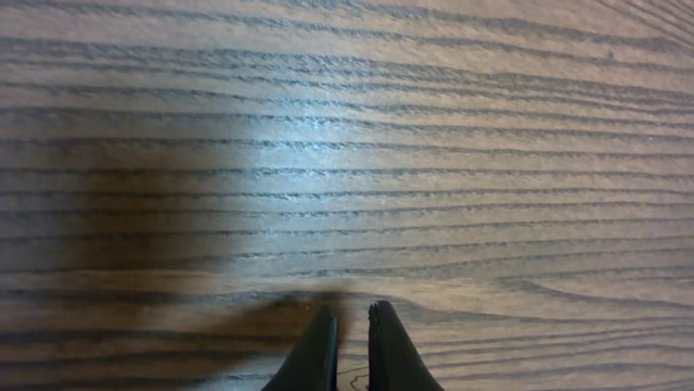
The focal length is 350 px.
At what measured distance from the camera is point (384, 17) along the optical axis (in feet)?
0.377

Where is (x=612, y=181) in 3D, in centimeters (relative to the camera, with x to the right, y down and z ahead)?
(12.1, -0.7, 16.0)

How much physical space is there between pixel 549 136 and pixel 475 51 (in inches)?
1.90

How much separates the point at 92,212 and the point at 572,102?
17.6cm

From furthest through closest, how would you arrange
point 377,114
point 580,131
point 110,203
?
point 580,131 > point 377,114 > point 110,203

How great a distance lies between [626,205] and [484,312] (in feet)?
0.309

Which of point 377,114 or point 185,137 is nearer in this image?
point 185,137

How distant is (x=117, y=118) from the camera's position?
0.088 metres

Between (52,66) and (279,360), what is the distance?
9.6cm

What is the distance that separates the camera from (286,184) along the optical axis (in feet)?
0.341

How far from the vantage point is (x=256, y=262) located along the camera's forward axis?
101 millimetres

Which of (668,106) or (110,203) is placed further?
(668,106)

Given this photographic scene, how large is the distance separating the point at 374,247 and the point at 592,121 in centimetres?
11.8

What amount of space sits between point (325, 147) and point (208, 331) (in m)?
0.062

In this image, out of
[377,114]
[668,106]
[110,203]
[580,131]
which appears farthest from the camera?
[668,106]

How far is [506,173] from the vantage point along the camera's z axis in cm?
13.6

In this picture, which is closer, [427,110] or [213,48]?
[213,48]

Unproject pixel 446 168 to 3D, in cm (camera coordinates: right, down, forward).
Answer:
(3.5, -1.0, 12.5)

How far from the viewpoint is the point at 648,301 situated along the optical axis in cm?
17.3

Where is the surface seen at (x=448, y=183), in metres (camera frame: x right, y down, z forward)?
(0.036, -0.005, 0.126)

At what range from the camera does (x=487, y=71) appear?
131 mm

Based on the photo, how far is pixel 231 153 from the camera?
98 mm

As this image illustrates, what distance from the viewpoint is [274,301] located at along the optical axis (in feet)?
0.339
